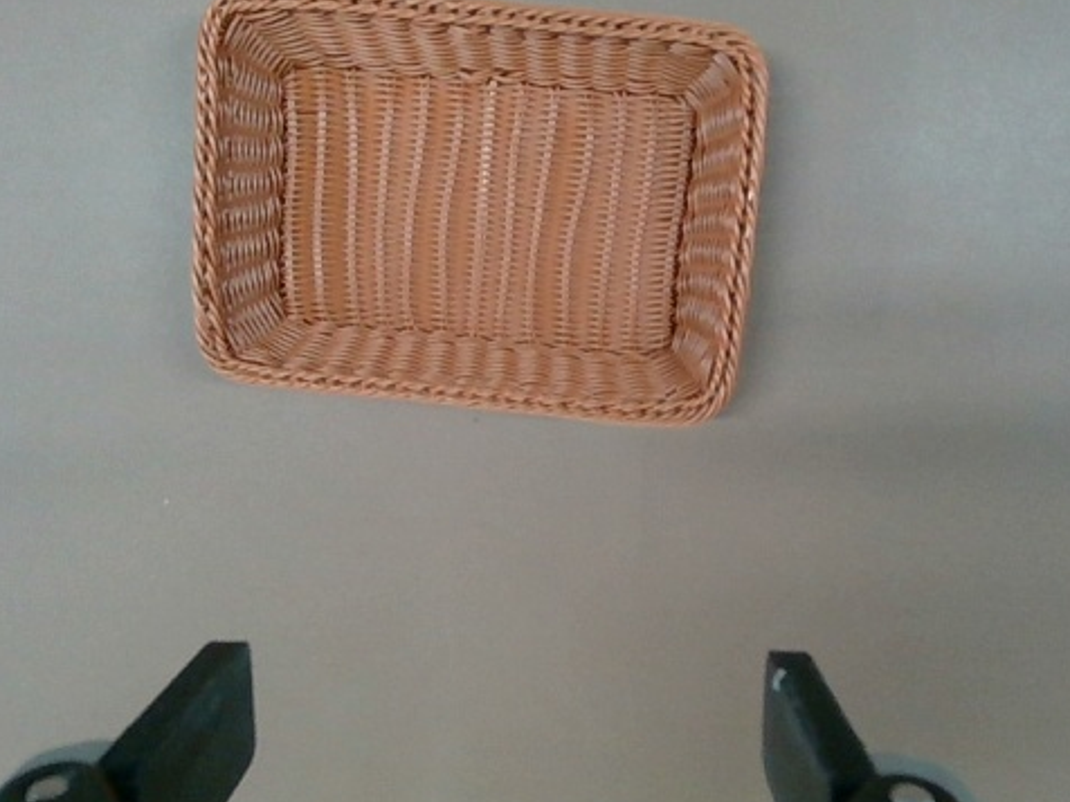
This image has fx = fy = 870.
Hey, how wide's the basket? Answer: 24.5 cm
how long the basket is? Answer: 34.6 cm
